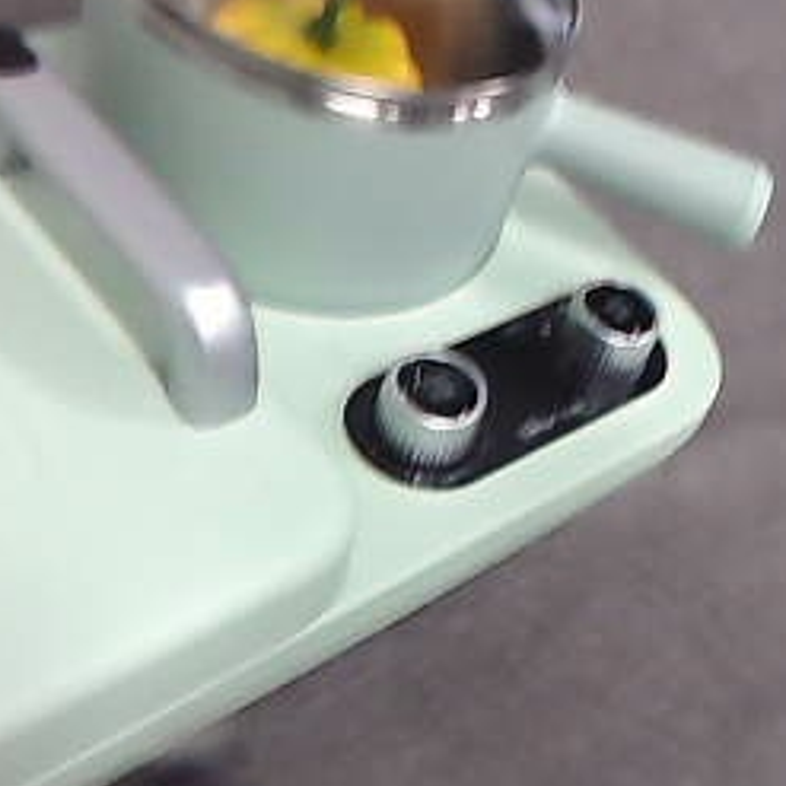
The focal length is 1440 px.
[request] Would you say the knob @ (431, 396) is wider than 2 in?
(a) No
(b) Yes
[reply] (a)
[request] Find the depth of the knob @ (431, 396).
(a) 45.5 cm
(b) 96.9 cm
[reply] (a)
